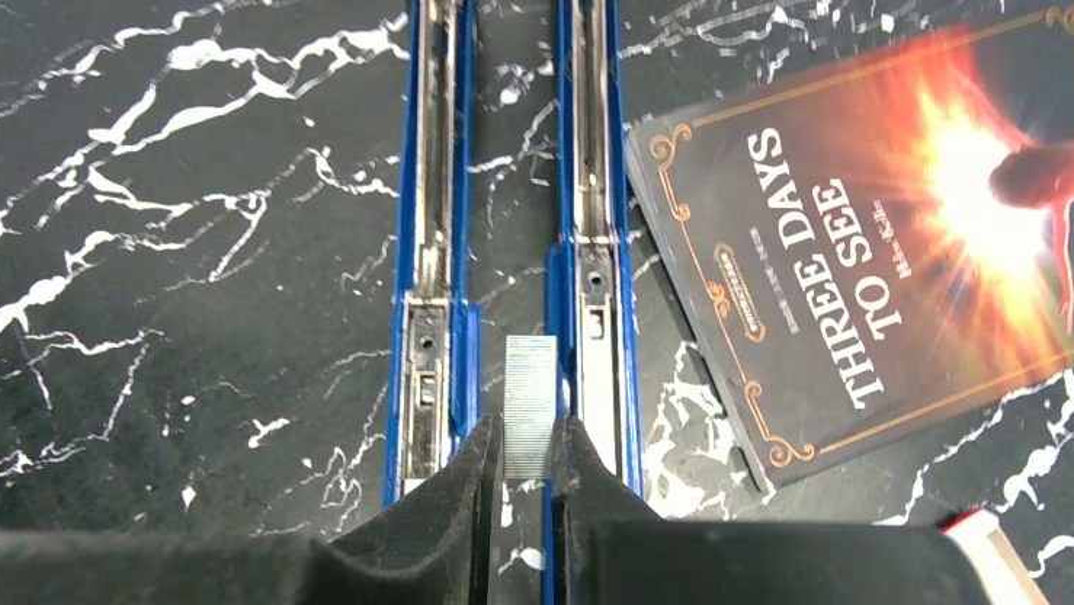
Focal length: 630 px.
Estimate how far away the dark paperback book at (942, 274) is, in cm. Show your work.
Actual size: about 14.3 cm
Edges: (855, 58), (993, 398)
Apparent size = sqrt((993 - 855)^2 + (398 - 58)^2) = 367 px
Distance = focal length * actual size / apparent size = 630 * 14.3 / 367 = 24.5 cm
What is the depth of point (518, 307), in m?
0.24
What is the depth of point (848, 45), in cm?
27.5
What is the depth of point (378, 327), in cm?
23.9
